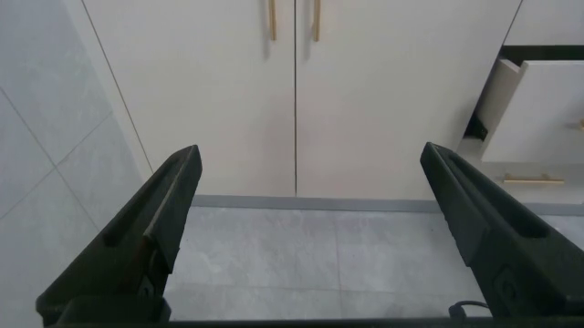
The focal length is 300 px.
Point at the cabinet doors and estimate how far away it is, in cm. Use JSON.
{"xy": [228, 91], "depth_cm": 66.1}
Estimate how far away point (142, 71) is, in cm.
63.7
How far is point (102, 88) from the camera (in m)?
0.664
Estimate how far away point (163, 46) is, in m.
0.601
